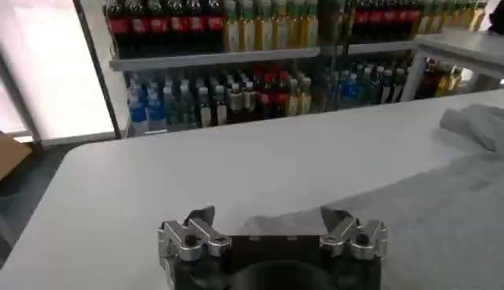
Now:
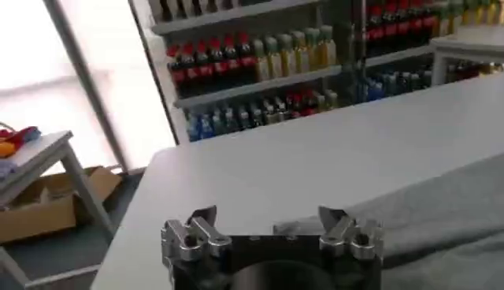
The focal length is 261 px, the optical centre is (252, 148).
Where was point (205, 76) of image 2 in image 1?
[156, 32]
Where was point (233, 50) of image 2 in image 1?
[197, 5]
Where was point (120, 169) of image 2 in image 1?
[30, 138]
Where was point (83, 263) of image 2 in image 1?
out of view
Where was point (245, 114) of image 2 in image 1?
[204, 90]
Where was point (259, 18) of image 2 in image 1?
out of view
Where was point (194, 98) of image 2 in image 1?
[139, 60]
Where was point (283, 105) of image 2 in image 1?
[250, 85]
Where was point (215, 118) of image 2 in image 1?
[166, 90]
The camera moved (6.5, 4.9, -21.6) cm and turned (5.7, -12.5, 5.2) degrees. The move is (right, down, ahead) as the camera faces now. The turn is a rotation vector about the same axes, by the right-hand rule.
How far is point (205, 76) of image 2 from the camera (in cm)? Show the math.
Match in image 1: (156, 32)
Lens distortion: small
Without the rotation = (156, 32) rotated by (-5.7, 12.5, -5.2) degrees = (211, 73)
Shift in x = 211 − 205 = 6 px, too small to triangulate
Depth by eye ≈ 130.6 cm
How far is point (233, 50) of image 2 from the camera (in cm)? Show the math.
Match in image 1: (197, 5)
Lens distortion: small
Without the rotation = (197, 5) rotated by (-5.7, 12.5, -5.2) degrees = (245, 43)
Shift in x = 245 − 233 = 12 px
Pixels from centre = 245 − 252 = -7 px
Depth = (focal length × move right − pixels from centre × move ahead) / shift = (261 × 6.5 − (-7) × (-21.6)) / 12 = (1696.5 − 151.2) / 12 = 1545.3 / 12 = 128.8 cm
